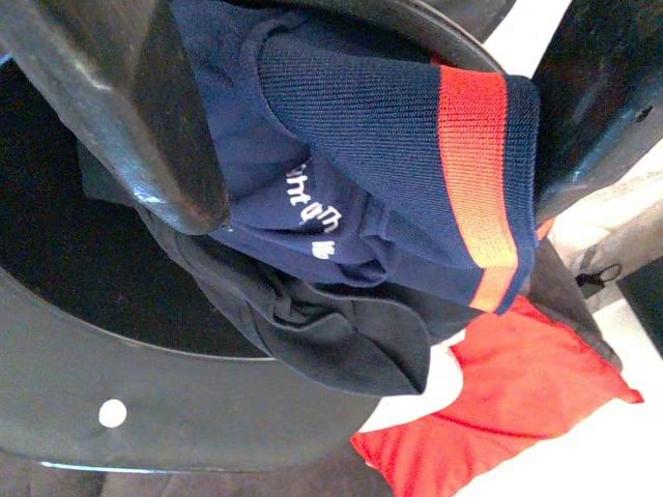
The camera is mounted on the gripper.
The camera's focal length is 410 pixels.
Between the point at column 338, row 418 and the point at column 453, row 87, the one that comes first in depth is the point at column 453, row 87.
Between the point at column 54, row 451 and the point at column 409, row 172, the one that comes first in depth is the point at column 409, row 172.
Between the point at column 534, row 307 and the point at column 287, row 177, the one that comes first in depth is the point at column 287, row 177.
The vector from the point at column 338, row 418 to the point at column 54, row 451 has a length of 25.4 cm.
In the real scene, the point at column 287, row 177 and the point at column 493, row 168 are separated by 10.8 cm, point to point.
